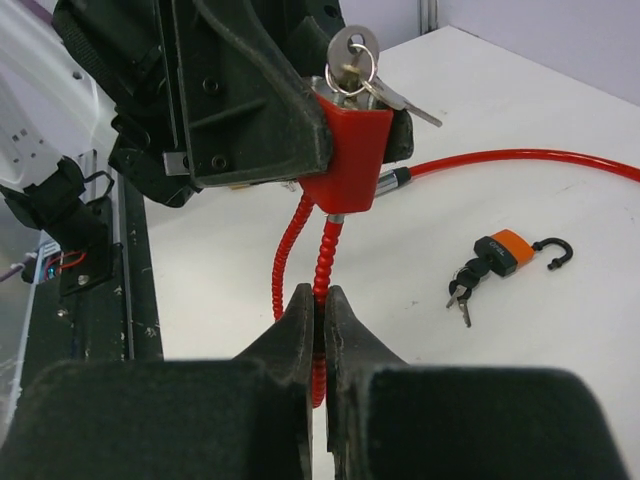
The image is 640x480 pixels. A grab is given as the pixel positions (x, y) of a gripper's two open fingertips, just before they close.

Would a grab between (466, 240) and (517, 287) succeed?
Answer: Yes

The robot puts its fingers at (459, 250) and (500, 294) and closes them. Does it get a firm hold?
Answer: Yes

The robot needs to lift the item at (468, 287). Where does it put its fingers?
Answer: [[461, 246], [501, 289]]

